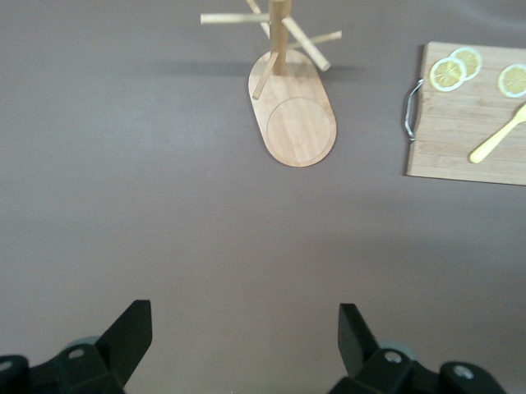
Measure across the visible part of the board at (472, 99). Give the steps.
Real span: about 23.8 cm
Edge pixels: (466, 180), (477, 46)
Span in pixels = sqrt((477 - 466)^2 + (180 - 46)^2) = 134 px
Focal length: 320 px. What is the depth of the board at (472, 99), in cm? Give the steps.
Distance from the camera = focal length * real span / span in pixels = 320 * 23.8 / 134 = 56.8 cm
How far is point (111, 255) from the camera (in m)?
0.642
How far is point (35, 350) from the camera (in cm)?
67.3
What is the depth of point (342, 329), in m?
0.143
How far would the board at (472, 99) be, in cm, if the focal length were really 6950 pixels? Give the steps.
Distance from the camera = focal length * real span / span in pixels = 6950 * 23.8 / 134 = 1234.4 cm
